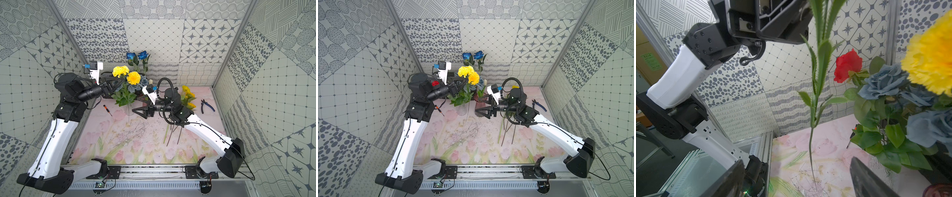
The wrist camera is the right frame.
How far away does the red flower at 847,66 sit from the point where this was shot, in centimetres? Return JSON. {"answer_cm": 30.1}
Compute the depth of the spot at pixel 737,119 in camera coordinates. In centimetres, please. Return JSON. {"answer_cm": 70.0}
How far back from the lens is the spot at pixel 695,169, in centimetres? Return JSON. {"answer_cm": 66.0}
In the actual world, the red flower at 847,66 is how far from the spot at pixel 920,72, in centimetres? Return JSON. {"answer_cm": 20.9}
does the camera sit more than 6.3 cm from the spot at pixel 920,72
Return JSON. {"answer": true}
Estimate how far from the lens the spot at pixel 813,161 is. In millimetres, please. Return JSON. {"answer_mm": 517}
